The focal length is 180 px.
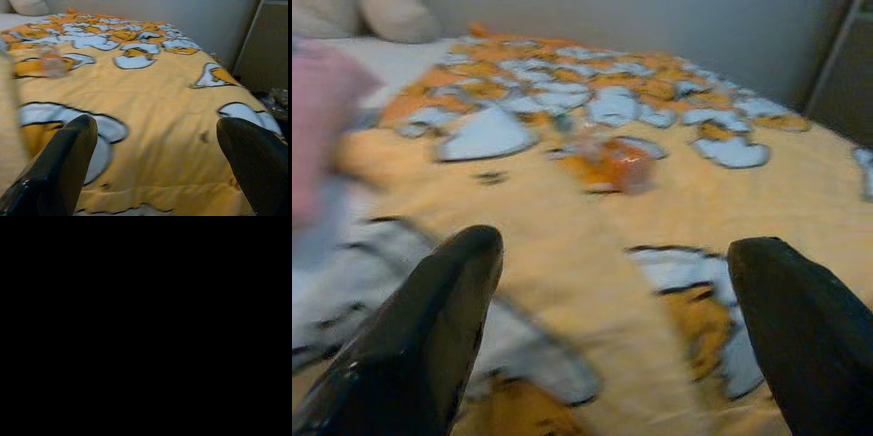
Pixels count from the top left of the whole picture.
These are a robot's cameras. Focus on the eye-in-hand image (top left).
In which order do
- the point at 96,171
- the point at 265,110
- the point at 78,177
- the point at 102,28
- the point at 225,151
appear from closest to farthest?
the point at 78,177 → the point at 225,151 → the point at 96,171 → the point at 265,110 → the point at 102,28

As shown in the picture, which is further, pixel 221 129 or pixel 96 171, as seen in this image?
pixel 96 171

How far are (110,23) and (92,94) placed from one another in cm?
83.3

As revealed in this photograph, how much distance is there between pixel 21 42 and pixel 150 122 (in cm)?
57.8

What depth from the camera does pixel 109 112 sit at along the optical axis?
32.4 cm

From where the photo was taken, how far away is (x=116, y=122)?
12.29 inches

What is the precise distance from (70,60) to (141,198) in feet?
1.215

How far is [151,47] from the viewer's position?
633 mm

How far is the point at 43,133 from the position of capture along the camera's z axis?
0.984ft

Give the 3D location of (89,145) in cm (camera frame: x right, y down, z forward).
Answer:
(-2.6, 1.9, 9.0)

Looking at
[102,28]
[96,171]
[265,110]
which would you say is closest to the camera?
[96,171]

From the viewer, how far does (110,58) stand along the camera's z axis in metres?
0.513

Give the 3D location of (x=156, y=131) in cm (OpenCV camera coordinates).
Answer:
(2.3, 4.2, 30.9)

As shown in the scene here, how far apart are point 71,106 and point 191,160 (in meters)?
0.227

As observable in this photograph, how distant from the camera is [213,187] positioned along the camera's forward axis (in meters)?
0.315

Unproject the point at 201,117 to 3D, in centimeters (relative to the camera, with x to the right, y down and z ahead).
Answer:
(10.8, 1.9, 33.4)

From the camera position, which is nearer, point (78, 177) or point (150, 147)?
point (78, 177)

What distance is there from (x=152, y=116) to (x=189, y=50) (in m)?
0.411

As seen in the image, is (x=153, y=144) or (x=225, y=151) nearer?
(x=225, y=151)

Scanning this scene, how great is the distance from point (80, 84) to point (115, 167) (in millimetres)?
190

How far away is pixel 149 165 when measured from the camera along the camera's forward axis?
0.298m

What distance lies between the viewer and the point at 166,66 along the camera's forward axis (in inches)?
19.80

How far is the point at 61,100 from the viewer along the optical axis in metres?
0.336
